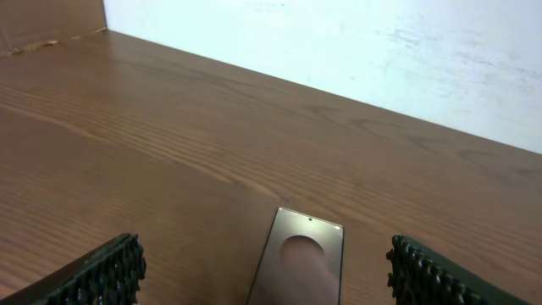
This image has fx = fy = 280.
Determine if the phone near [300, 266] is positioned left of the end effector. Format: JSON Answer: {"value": false}
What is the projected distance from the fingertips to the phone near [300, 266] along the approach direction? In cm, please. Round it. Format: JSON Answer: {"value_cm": 12}
